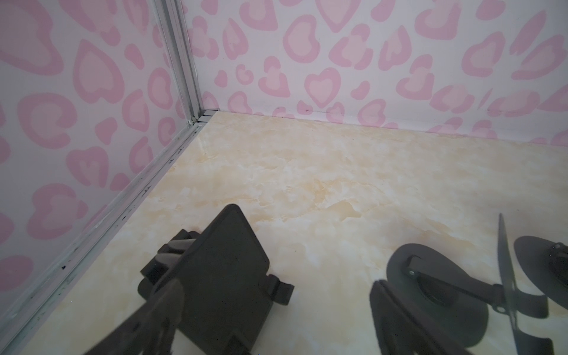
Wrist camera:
**Which sits in front relative to the camera, the point at (230, 290) or the point at (234, 137)?**
the point at (230, 290)

**How far back from the point at (246, 209) is the point at (501, 11) along the optical axis?**
1.8 inches

**Find out if the point at (126, 210) is farther than 20 inches from the camera**
no

**Camera-to-point at (339, 82) range?**
15.9 inches

**Using depth, how far is the point at (339, 82) from the point at (234, 137)?**
9.4 inches

**At what distance from the camera does the point at (483, 39) appear?**
12.9 inches

**Estimate the distance that separates the point at (501, 11) and the point at (246, 209).**
18.8 inches

